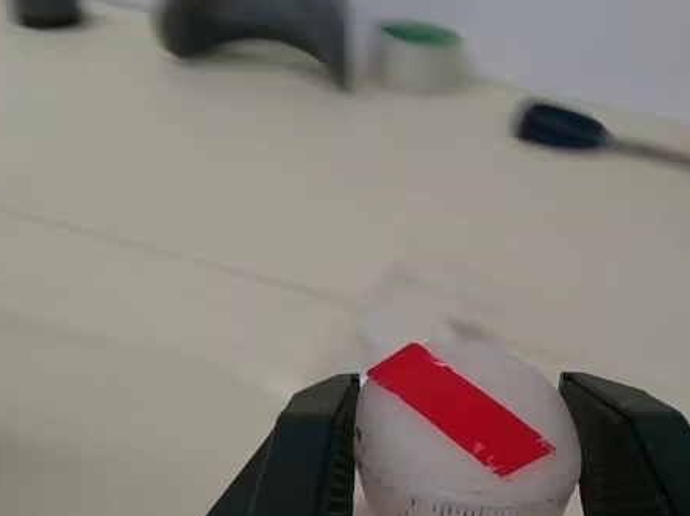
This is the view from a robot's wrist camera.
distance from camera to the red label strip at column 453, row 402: 9cm.
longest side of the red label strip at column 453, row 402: 3cm.
